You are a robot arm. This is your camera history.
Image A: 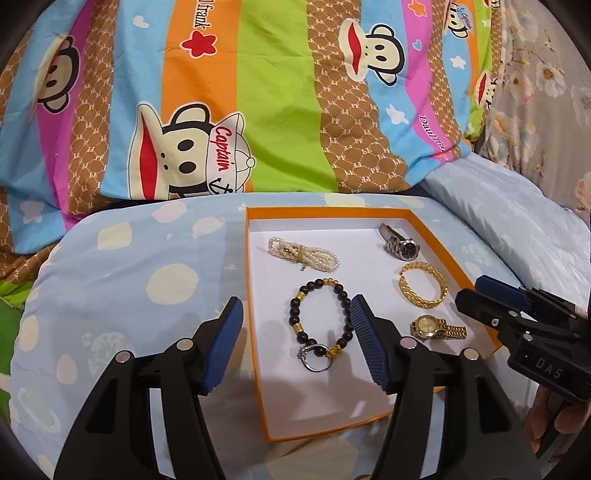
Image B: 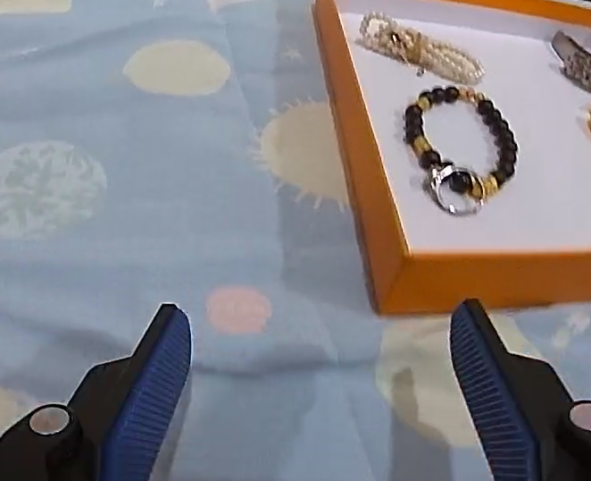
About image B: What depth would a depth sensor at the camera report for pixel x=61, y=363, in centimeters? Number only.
14.8
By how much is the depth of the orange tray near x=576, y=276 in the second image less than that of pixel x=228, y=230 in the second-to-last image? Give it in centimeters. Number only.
7.4
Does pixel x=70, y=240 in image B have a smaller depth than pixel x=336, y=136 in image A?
Yes.
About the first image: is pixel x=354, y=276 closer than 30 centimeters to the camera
Yes.
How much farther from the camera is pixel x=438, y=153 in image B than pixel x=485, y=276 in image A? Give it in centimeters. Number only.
7.2
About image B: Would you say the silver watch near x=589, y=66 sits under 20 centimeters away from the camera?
No.
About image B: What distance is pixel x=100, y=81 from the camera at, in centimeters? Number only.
22.8
